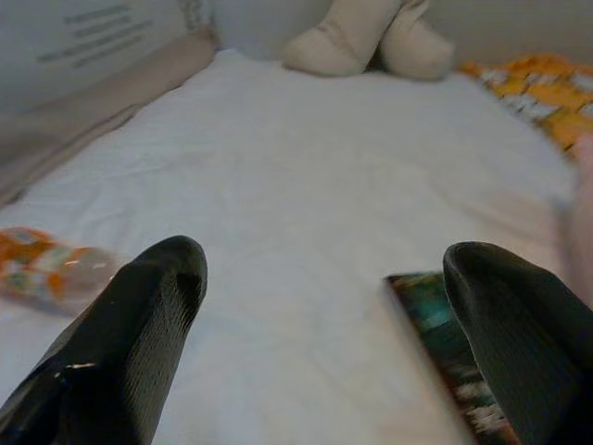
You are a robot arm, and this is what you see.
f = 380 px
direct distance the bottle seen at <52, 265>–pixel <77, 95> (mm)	420
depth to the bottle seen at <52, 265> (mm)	305
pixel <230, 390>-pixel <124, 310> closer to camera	pixel <124, 310>
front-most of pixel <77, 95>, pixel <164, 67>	pixel <77, 95>
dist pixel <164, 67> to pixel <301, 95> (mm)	330
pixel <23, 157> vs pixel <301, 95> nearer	pixel <23, 157>
